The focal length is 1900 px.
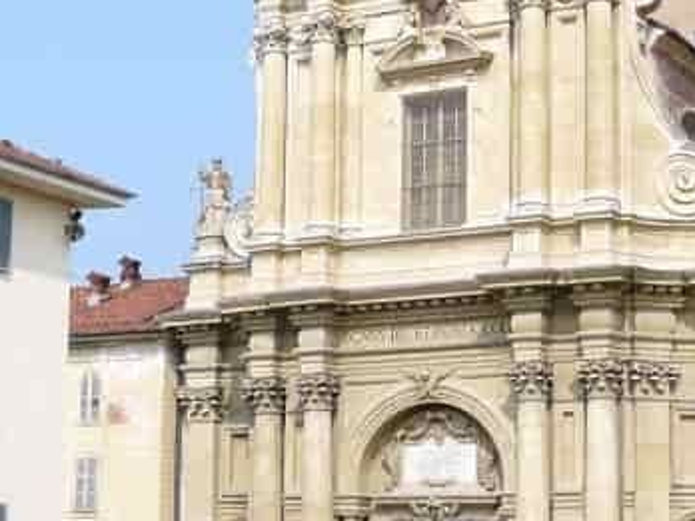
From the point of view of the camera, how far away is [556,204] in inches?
1318

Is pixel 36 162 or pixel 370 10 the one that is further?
pixel 370 10

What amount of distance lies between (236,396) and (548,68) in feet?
29.9

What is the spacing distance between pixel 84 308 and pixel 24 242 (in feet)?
55.3

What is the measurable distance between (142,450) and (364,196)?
8.12 meters

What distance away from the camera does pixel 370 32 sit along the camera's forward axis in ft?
120

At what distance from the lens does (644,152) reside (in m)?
33.8

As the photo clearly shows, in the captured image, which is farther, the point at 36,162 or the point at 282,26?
the point at 282,26

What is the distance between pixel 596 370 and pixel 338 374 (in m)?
5.55

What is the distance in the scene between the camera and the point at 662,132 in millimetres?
33806

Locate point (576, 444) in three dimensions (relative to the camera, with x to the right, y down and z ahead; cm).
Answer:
(392, 315, 3241)

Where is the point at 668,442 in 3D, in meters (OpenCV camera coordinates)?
(5.49, 3.12, 32.30)

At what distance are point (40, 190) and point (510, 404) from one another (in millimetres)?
10297

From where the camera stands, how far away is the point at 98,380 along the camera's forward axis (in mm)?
41106

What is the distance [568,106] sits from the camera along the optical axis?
1322 inches

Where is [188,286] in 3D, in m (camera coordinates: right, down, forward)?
(-3.41, 0.56, 41.31)

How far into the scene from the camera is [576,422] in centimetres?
3250

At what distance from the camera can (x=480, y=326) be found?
34.1m

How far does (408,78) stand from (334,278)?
401cm

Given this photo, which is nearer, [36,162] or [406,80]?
[36,162]

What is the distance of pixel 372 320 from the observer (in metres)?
35.2
